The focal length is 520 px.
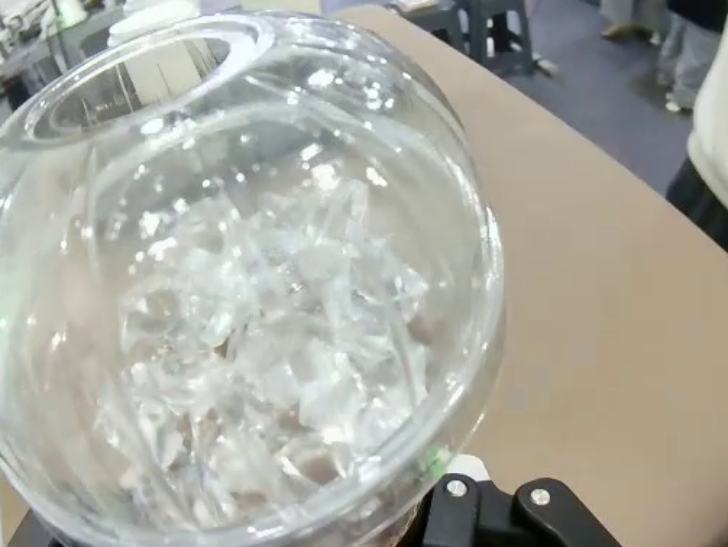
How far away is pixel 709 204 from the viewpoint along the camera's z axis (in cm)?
44.9

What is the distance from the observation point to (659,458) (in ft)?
0.850

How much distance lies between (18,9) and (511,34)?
225.4cm

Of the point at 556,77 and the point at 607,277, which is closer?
the point at 607,277

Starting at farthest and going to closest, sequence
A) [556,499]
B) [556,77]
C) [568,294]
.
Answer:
[556,77], [568,294], [556,499]

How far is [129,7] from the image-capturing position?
0.477 m

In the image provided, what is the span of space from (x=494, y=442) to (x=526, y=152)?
0.279 metres

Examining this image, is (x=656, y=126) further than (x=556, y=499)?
Yes

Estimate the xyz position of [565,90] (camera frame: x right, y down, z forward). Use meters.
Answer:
(0.862, -0.781, 2.043)

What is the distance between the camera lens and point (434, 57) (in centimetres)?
61.3

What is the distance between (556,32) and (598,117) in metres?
0.840

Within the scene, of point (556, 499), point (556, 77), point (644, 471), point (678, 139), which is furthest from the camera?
point (556, 77)

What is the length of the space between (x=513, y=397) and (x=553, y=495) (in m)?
0.223

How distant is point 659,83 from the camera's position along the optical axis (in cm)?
198.3

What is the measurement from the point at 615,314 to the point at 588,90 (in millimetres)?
2033

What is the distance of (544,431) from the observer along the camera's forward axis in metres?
0.288

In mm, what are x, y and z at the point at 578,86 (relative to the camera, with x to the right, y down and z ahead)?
(931, -811, 2052)

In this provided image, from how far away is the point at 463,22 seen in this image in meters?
2.051

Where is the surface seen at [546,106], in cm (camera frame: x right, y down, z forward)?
(74.7, -68.2, 198.7)

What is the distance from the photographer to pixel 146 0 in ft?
1.569

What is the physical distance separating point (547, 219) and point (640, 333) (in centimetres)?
12.4

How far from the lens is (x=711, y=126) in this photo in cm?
41.9

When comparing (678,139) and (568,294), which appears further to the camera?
(678,139)
